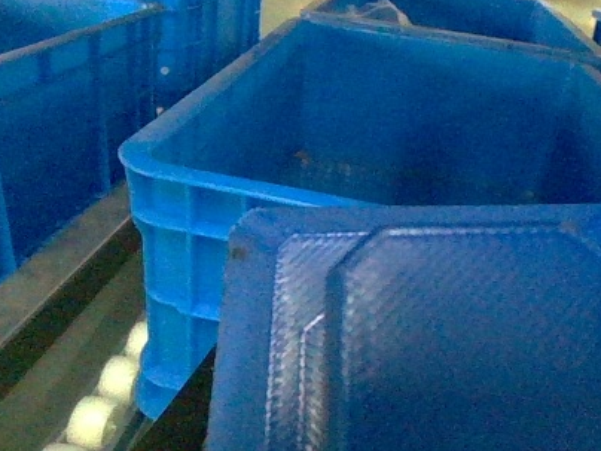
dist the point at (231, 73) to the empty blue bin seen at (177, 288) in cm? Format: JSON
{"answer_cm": 18.7}
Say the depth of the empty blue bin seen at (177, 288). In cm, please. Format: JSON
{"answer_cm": 30.8}
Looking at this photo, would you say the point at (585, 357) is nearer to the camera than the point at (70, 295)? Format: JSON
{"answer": true}
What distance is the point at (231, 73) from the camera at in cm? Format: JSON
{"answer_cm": 43.2}
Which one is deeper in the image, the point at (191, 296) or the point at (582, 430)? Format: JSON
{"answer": "point at (191, 296)"}
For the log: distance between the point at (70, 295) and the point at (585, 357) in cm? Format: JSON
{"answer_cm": 41.5}
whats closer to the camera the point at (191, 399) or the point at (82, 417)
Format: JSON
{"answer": "point at (191, 399)"}
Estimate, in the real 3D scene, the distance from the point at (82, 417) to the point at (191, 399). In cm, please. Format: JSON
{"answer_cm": 32.0}
